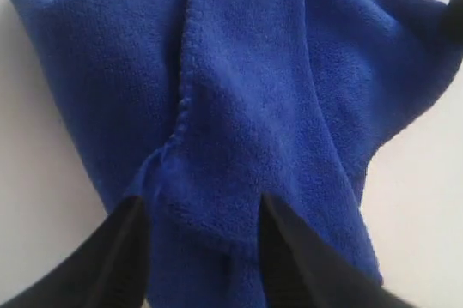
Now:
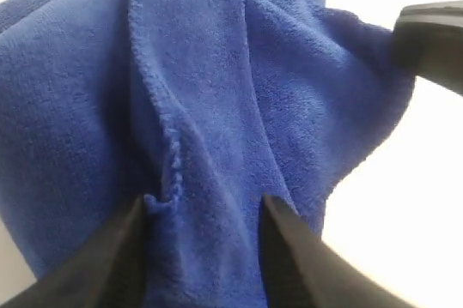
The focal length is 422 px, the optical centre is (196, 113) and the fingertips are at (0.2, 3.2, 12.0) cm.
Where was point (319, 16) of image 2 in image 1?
out of view
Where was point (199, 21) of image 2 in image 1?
out of view
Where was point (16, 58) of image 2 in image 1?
out of view
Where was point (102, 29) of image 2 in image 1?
out of view
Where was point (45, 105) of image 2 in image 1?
[126, 40]
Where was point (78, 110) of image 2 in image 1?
[152, 48]
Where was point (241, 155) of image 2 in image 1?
[293, 110]
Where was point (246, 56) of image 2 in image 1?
[303, 16]
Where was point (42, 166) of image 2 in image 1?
[122, 95]
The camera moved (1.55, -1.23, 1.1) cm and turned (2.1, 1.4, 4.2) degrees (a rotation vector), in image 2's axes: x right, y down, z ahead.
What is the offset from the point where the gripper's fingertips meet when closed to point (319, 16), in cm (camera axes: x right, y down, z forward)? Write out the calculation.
Match in image 1: out of view, so can't triangulate
Estimated depth ≈ 21.2 cm
Right of the camera = (x − centre x) × depth / focal length = (319 − 196) × 21.2 / 422 = 6.2 cm
Down from the camera = (y − centre y) × depth / focal length = (16 − 113) × 21.2 / 422 = -4.9 cm
From the fingertips = (right, down, depth) − fingertips = (6.2, -4.9, 21.2) − (0.2, 3.2, 12.0) = (6.0, -8.1, 9.2) cm
If I closed now, would that point be between the fingertips? no
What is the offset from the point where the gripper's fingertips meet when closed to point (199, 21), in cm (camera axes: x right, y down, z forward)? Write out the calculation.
Match in image 1: out of view, so can't triangulate
Estimated depth ≈ 16.5 cm
Right of the camera = (x − centre x) × depth / focal length = (199 − 196) × 16.5 / 422 = 0.1 cm
Down from the camera = (y − centre y) × depth / focal length = (21 − 113) × 16.5 / 422 = -3.6 cm
From the fingertips = (right, down, depth) − fingertips = (0.1, -3.6, 16.5) − (0.2, 3.2, 12.0) = (-0.1, -6.8, 4.5) cm
If I closed now, would that point be between the fingertips? no
